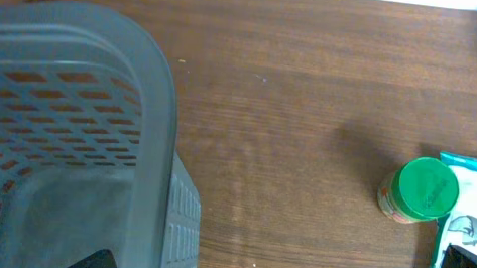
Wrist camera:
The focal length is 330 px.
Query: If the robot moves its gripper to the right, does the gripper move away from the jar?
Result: no
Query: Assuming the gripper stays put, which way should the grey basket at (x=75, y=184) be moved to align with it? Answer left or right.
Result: right
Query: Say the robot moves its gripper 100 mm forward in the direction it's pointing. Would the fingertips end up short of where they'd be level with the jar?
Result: yes
